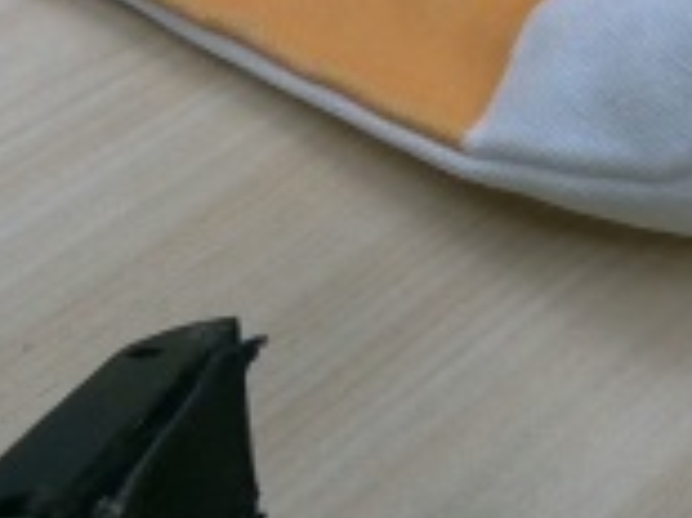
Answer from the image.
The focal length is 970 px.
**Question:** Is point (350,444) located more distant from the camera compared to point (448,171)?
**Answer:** no

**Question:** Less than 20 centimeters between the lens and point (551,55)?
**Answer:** yes

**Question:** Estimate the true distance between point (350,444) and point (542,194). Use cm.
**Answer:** 4.6 centimeters

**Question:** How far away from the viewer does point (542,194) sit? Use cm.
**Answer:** 14.4 centimeters

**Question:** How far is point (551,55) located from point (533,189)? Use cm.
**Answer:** 2.1 centimeters

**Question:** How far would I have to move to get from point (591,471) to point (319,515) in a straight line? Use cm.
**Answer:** 3.7 centimeters

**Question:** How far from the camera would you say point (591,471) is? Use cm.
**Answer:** 12.7 centimeters

